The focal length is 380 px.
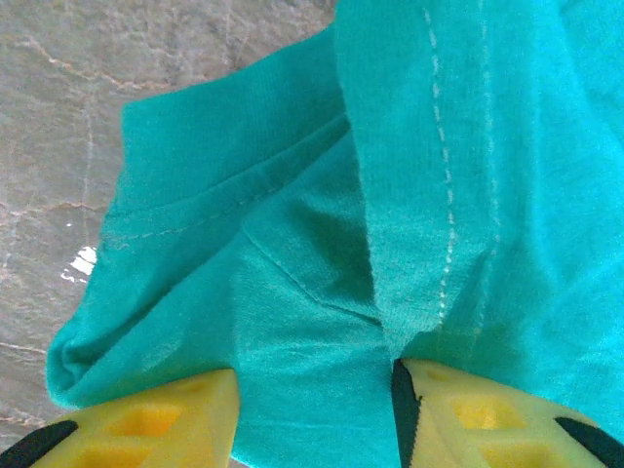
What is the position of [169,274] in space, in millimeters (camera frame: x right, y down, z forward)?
(-29, 8, 82)

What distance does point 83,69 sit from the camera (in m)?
0.073

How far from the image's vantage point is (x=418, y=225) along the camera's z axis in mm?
77

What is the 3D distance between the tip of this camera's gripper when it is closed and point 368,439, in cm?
2.4

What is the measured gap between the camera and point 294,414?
0.095 m

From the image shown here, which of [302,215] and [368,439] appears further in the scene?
[368,439]

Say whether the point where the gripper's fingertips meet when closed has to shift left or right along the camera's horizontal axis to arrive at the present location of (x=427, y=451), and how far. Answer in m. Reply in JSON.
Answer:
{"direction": "right", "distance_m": 0.020}

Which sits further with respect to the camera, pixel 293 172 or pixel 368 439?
pixel 368 439

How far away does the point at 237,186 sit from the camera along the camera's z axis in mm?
78

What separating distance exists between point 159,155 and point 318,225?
0.115 ft

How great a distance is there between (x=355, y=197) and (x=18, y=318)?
82 millimetres

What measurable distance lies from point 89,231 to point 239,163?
3.7 cm

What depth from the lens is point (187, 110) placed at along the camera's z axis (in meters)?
0.075

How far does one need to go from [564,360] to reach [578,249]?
2.8cm

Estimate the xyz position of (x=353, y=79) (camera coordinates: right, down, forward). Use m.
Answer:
(0.009, -0.030, 0.073)

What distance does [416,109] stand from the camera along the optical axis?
73 mm

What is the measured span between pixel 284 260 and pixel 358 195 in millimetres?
20

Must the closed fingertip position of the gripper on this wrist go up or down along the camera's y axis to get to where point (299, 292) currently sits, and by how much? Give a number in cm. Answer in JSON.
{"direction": "up", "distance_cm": 2.3}

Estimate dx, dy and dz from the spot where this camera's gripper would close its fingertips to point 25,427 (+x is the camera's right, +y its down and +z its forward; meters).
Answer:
(-0.073, 0.014, 0.003)

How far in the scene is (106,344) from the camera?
0.084m

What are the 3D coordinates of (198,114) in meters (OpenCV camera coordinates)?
(-0.021, -0.024, 0.075)

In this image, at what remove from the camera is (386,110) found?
0.240 ft

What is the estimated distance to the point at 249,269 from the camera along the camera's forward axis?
8.0cm

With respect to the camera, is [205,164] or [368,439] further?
[368,439]

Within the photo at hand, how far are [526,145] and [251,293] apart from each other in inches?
2.50
